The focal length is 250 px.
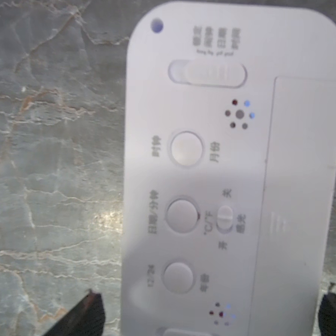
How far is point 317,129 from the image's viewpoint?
79mm

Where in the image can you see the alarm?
[236, 188]

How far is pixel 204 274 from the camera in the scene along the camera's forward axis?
0.309 ft

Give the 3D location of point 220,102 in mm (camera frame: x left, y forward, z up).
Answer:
(-19, 85, 21)

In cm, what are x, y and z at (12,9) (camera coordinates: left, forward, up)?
(8.0, 14.9, 7.8)

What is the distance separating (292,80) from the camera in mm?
79

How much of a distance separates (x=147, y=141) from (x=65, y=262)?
0.107m

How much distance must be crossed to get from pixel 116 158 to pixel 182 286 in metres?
0.076

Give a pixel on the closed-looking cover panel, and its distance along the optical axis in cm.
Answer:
(295, 201), 8.3 cm

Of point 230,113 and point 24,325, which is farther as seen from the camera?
point 24,325

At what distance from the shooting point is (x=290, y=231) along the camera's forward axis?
8.5 cm

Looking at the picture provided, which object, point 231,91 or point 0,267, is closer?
point 231,91

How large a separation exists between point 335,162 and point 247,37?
1.96 inches

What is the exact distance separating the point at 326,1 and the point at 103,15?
4.40 inches

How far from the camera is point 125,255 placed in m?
0.100

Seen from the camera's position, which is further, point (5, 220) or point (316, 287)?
point (5, 220)

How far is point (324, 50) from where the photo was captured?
0.076 metres

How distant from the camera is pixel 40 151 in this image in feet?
0.514

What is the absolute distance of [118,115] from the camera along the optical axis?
14.3 centimetres
